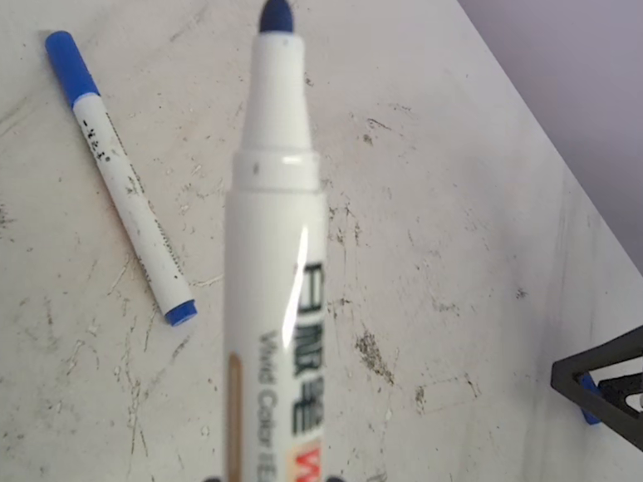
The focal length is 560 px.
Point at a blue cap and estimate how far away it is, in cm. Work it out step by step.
Position in the image: (67, 62)
Opposite edges: (52, 33), (82, 95)
Apparent size = sqrt((82 - 52)^2 + (95 - 33)^2) = 69 px
True size: about 3.3 cm
Distance from the camera = focal length * true size / apparent size = 560 * 3.3 / 69 = 26.8 cm
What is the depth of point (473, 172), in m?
0.43
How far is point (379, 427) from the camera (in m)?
0.27
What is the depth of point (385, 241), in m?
0.34
